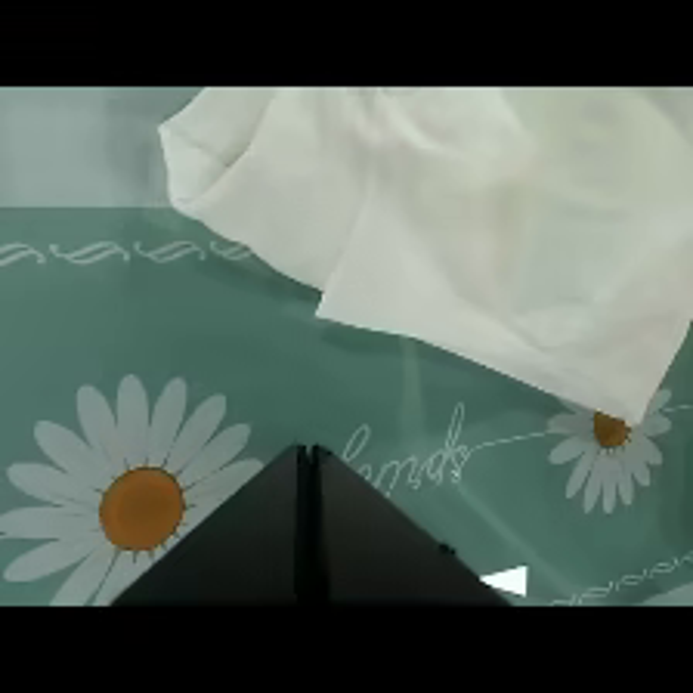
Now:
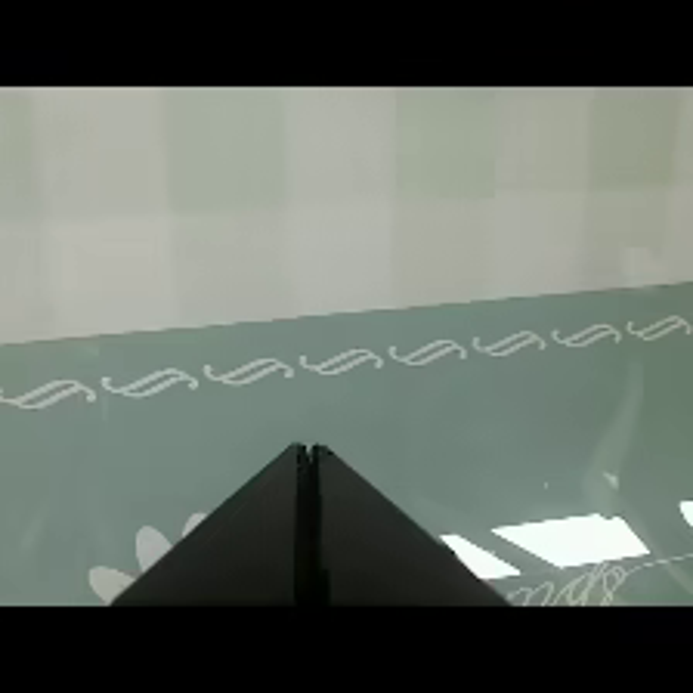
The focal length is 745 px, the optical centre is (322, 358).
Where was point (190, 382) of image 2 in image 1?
[125, 254]
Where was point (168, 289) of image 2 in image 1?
[109, 173]
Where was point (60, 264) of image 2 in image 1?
[21, 142]
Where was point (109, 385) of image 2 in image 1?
[58, 250]
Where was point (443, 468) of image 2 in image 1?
[327, 349]
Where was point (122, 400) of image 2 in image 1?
[68, 265]
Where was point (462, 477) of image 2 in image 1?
[342, 358]
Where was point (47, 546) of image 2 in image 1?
out of view
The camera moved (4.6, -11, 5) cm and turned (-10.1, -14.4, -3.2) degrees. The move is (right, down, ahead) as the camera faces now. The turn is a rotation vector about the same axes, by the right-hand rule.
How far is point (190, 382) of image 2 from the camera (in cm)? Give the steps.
Same point in image 1: (125, 254)
Lens distortion: small
With the camera's turn undone = (125, 254) rotated by (10.1, 14.4, 3.2) degrees = (323, 115)
Disparity in y = 115 - 382 = -267 px
Pixels from centre = 115 - 358 = -243 px
Depth = (focal length × move down - pixels from centre × move ahead) / disparity = (745 × (-11) - (-243) × 5) / (-267) = (-8195 - (-1215)) / (-267) = -6980 / (-267) = 26.1 cm
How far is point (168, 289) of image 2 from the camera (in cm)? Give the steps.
Same point in image 1: (109, 173)
Lens distortion: small
With the camera's turn undone = (109, 173) rotated by (10.1, 14.4, 3.2) degrees = (310, 28)
Disparity in y = 28 - 289 = -261 px
Pixels from centre = 28 - 358 = -330 px
Depth = (focal length × move down - pixels from centre × move ahead) / disparity = (745 × (-11) - (-330) × 5) / (-261) = (-8195 - (-1650)) / (-261) = -6545 / (-261) = 25.1 cm
